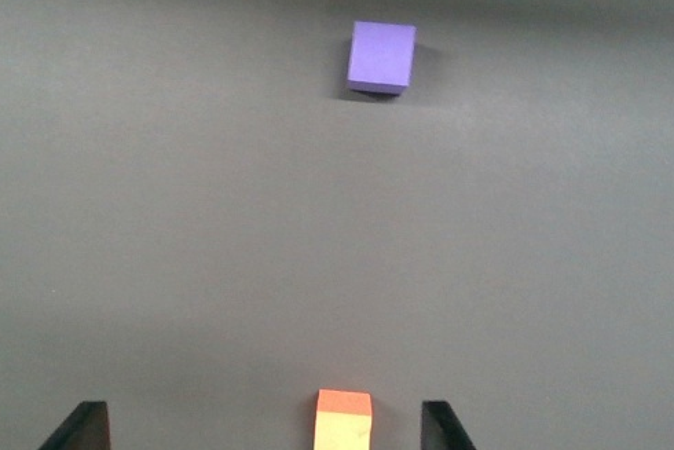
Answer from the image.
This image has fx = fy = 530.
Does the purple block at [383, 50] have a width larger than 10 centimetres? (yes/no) No.
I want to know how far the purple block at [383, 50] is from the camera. 53.8 centimetres.
